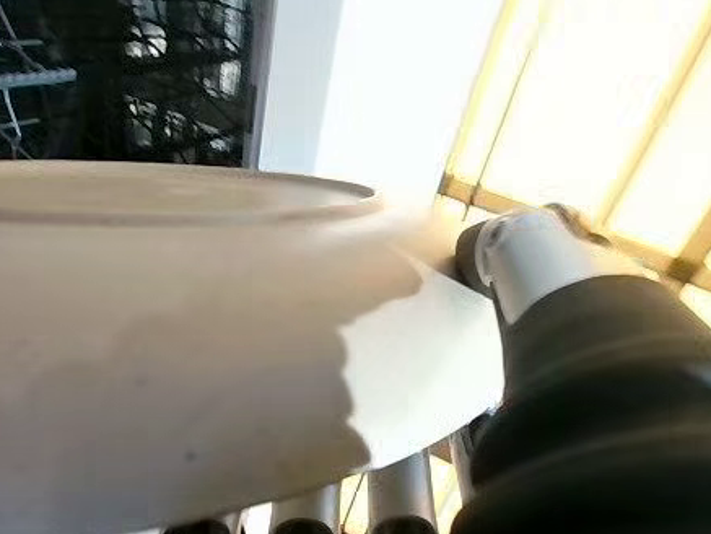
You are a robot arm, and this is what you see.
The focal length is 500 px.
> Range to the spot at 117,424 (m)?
0.076
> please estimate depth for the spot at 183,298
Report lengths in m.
0.085
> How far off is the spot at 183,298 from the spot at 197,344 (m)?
0.009
